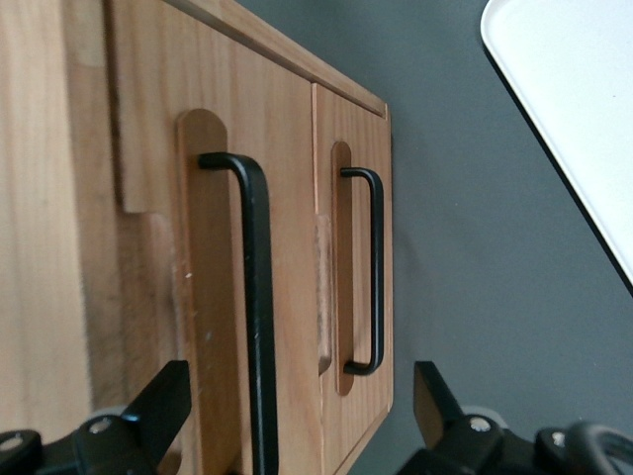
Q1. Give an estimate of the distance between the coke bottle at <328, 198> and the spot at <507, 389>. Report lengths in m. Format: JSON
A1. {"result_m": null}

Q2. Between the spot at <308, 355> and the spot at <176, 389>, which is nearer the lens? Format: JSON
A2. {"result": "spot at <176, 389>"}

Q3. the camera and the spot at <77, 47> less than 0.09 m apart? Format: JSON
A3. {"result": false}

